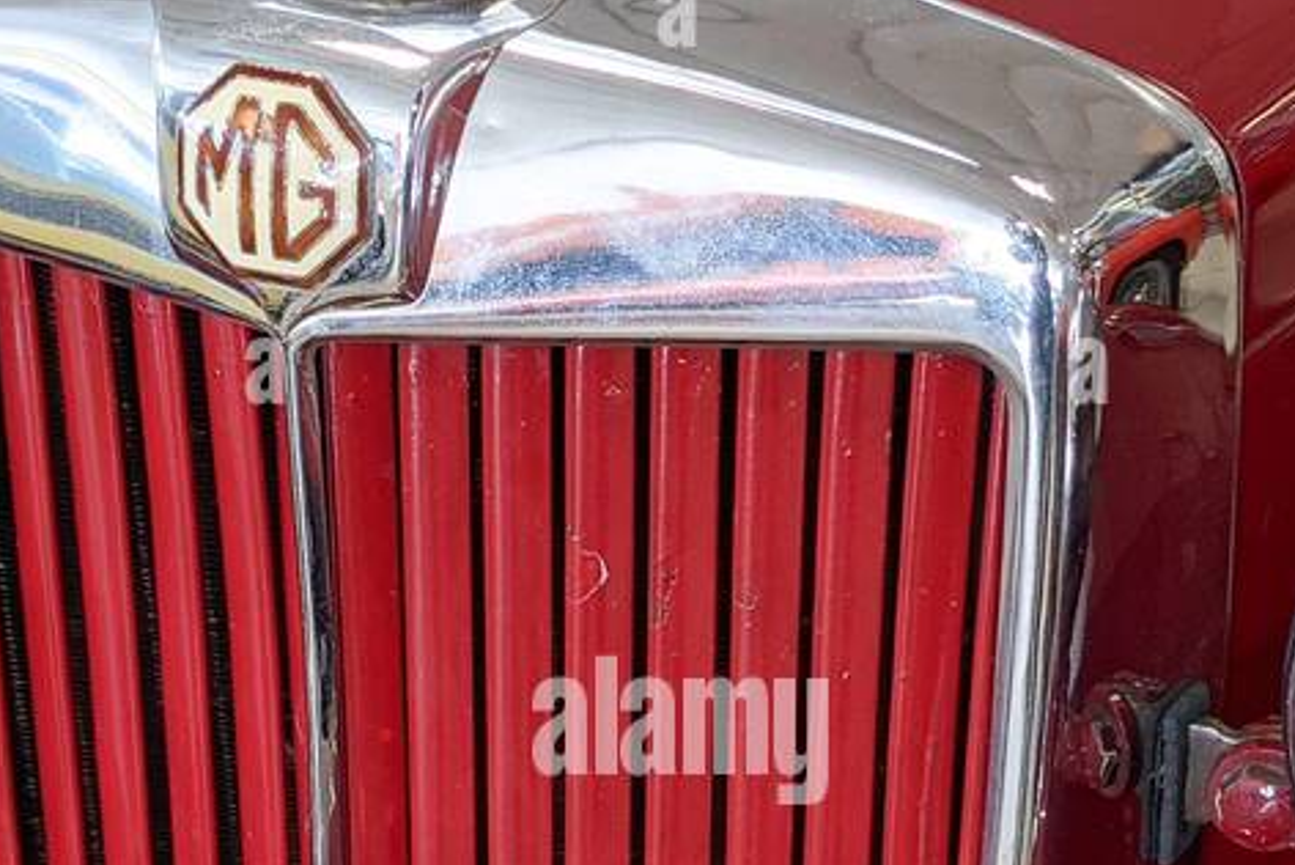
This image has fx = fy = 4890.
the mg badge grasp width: 5 cm.
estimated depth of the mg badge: 122 cm.
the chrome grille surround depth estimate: 121 cm.
